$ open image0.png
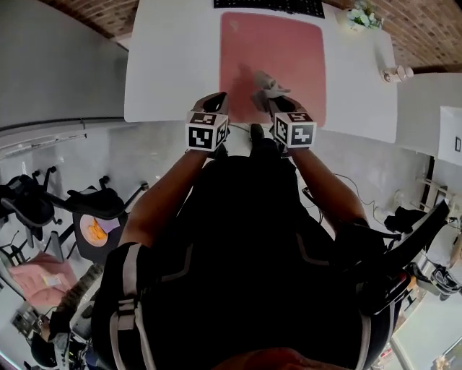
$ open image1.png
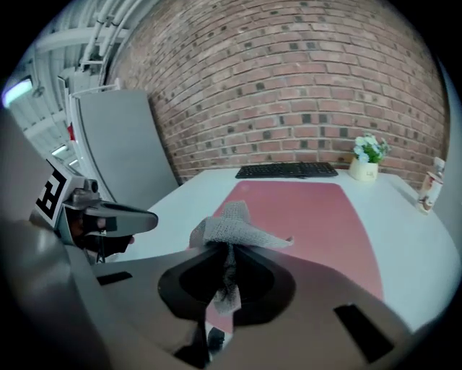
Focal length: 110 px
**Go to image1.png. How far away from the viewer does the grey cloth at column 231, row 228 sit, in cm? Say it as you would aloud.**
ten centimetres

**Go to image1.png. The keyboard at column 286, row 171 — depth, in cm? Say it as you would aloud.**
forty-three centimetres

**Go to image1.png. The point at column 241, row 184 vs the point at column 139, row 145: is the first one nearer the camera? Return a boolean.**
true

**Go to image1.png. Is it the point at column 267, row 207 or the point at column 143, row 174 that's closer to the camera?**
the point at column 267, row 207

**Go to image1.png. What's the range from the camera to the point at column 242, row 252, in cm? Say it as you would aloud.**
eight centimetres

